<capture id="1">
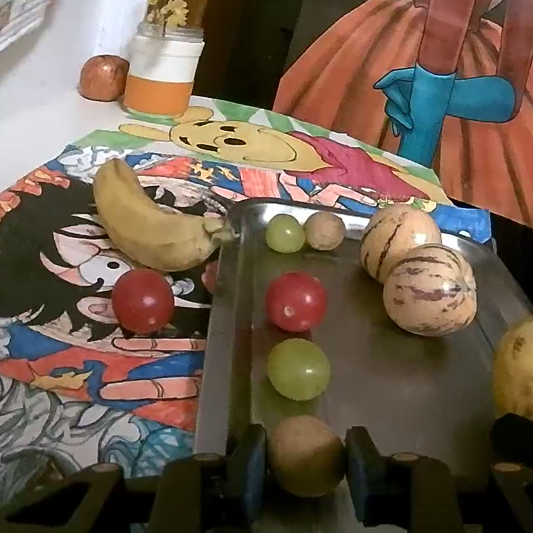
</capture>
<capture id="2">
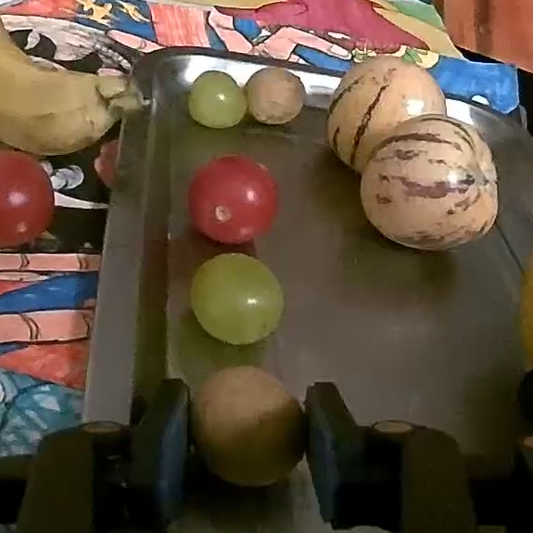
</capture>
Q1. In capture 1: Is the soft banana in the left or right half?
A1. Left.

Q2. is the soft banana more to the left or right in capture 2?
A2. Left.

